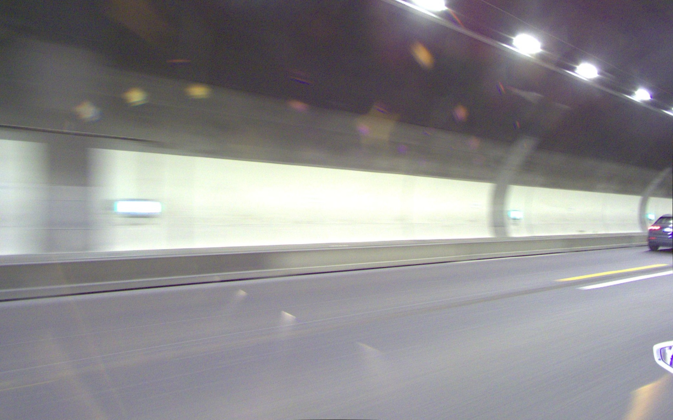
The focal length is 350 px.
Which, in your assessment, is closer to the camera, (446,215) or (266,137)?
(266,137)

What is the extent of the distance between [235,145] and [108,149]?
12.0ft

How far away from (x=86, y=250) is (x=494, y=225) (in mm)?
18934

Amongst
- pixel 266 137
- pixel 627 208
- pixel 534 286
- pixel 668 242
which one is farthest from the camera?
pixel 627 208

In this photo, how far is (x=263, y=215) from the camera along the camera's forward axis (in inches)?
508

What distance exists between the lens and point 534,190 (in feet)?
70.8

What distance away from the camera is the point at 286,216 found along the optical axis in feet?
43.9

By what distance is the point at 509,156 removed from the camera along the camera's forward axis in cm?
1888

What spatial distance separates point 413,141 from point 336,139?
150 inches

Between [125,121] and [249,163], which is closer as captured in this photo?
[125,121]

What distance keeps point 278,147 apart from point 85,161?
586 centimetres

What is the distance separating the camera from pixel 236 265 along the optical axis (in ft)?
23.0

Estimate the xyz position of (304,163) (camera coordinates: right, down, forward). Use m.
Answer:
(-1.35, -1.84, 13.37)

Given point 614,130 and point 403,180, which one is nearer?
point 403,180

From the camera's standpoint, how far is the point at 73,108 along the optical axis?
9.37m

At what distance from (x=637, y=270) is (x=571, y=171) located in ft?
50.6

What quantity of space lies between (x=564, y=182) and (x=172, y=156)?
23.5 metres

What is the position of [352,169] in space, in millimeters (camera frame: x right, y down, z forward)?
(566, -1738, 14581)

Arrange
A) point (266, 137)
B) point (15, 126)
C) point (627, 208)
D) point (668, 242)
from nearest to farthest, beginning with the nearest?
point (15, 126)
point (266, 137)
point (668, 242)
point (627, 208)

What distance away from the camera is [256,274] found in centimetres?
715

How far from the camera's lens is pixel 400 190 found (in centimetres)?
1620

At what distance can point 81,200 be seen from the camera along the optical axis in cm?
1007

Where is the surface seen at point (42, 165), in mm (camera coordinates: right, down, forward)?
(-8201, -1260, 9557)
